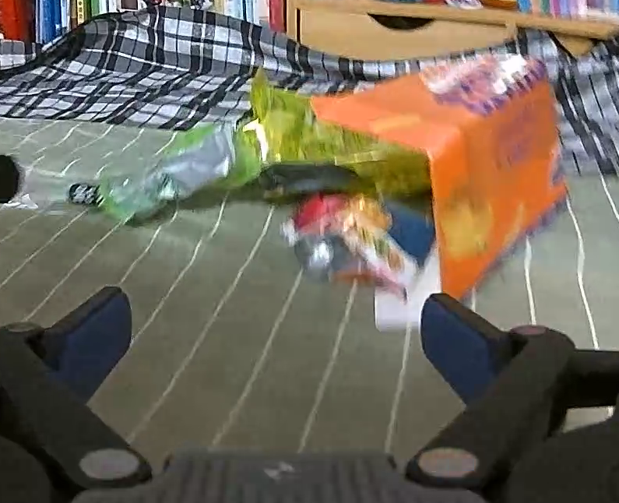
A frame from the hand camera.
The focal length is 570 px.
Please give distance of the orange carton seen at x=490, y=160 from point x=31, y=211. Measure in cm. Answer in JSON.
Answer:
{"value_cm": 28.5}
Point x=304, y=416 — depth? Measure in cm. Answer in JSON.
Answer:
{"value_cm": 22.4}
Please determine whether point x=301, y=298 is closer to the camera than point x=31, y=211. Answer in JSON.
Answer:
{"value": true}
In this picture, how far from the camera is the orange carton seen at x=490, y=160? Measure in cm. Answer in JSON.
Answer:
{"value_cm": 26.2}
How far off is point x=490, y=144 from whoever took this picture? Measure in cm. Answer in JSON.
Answer:
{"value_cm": 25.8}
